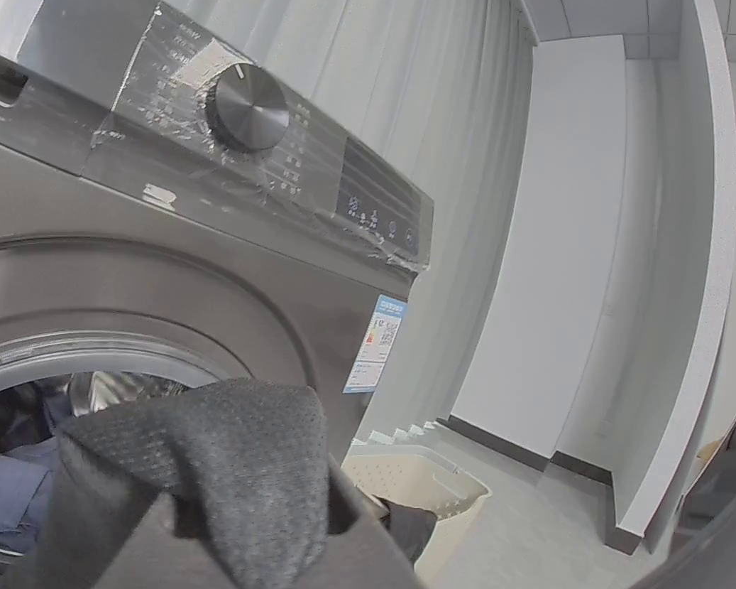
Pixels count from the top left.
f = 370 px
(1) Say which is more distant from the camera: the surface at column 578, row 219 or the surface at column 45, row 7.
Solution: the surface at column 578, row 219
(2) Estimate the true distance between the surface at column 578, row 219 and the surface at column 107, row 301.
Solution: 2710 millimeters
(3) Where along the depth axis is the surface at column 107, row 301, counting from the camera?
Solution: 198 millimeters
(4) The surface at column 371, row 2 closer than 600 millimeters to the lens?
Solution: no
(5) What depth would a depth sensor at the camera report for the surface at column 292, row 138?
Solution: 258 millimeters
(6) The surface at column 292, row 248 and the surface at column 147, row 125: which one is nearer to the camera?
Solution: the surface at column 147, row 125
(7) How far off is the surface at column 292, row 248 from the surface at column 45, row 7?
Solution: 238 millimeters
